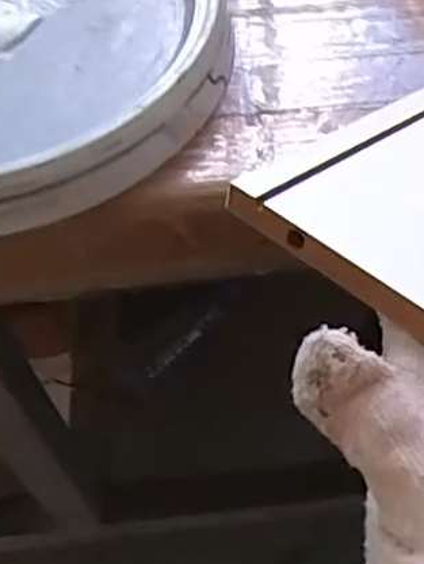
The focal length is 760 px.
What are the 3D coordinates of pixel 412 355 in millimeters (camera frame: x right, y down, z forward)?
(67, 25, 247)

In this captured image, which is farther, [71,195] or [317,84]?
[317,84]

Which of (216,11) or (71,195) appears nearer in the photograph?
(71,195)

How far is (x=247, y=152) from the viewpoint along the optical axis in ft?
1.44

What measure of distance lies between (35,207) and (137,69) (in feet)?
0.34

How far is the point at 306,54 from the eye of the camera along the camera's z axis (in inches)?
18.91

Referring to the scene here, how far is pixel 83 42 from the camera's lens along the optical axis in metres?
0.47

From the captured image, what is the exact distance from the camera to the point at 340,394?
201mm

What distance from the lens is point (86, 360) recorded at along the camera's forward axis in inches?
46.41

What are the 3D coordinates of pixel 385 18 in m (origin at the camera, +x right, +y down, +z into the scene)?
(0.115, -0.173, 0.501)

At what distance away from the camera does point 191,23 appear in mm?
475

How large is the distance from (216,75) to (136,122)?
7.1cm

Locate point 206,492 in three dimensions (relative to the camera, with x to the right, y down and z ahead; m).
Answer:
(-0.005, 0.251, 0.886)

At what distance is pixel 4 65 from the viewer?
468 mm

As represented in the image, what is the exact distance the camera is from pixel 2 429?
0.67m

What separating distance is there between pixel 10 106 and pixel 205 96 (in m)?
0.11

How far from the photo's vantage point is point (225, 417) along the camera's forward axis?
1.22 metres

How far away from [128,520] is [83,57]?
1.890 ft

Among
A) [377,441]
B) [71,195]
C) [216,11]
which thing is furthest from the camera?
[216,11]

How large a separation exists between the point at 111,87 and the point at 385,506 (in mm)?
310

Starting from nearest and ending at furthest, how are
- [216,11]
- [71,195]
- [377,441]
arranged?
1. [377,441]
2. [71,195]
3. [216,11]

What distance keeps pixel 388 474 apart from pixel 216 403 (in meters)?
1.03
